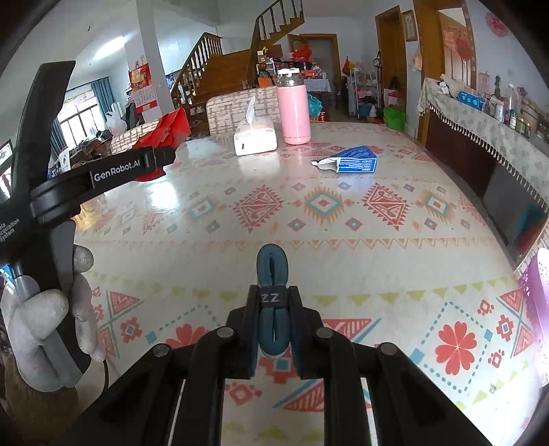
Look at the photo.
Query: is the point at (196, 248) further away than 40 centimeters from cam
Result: no
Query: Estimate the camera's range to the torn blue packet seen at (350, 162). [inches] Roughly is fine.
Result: 12 inches
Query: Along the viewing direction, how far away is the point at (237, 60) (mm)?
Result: 2906 millimeters
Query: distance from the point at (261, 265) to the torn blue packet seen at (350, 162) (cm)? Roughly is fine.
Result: 27 centimeters
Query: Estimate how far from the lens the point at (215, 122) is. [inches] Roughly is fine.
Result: 35 inches
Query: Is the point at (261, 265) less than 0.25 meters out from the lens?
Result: yes
